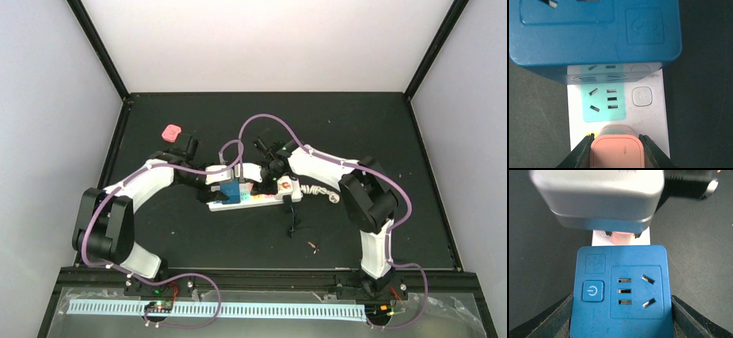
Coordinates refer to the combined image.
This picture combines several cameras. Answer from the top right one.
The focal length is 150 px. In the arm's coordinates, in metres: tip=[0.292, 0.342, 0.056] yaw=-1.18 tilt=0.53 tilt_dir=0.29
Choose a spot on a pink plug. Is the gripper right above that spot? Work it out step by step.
Pink plug: pixel (617, 159)
Where the gripper would land: (616, 142)
Error right in the picture ≈ -0.001 m
Error up in the picture ≈ -0.003 m
Picture right, in the arm's axes = (cos(yaw), sin(yaw)) = (cos(-1.18), sin(-1.18)) = (0.381, -0.925)
Picture up, in the arm's axes = (-sin(yaw), cos(yaw)) = (0.925, 0.381)
Move = error right · picture right + error up · picture up = -0.001 · (0.381, -0.925) + (-0.003) · (0.925, 0.381) = (-0.003, 0.000) m
New position = tip + move = (0.292, 0.342) + (-0.003, 0.000) = (0.289, 0.342) m
Distance to move = √((-0.003)² + 0.000²) = 0.003 m
Lined up (within 0.02 m)? 0.003 < 0.02, so yes
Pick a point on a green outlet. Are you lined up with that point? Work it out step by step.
Green outlet: pixel (605, 99)
Where the gripper would land: (616, 142)
Error right in the picture ≈ -0.007 m
Error up in the picture ≈ 0.028 m
Picture right, in the arm's axes = (cos(yaw), sin(yaw)) = (cos(-1.18), sin(-1.18)) = (0.381, -0.925)
Picture up, in the arm's axes = (-sin(yaw), cos(yaw)) = (0.925, 0.381)
Move = error right · picture right + error up · picture up = -0.007 · (0.381, -0.925) + 0.028 · (0.925, 0.381) = (0.023, 0.017) m
New position = tip + move = (0.292, 0.342) + (0.023, 0.017) = (0.315, 0.359) m
Distance to move = √(0.023² + 0.017²) = 0.029 m
Lined up (within 0.02 m)? 0.029 ≥ 0.02, so no
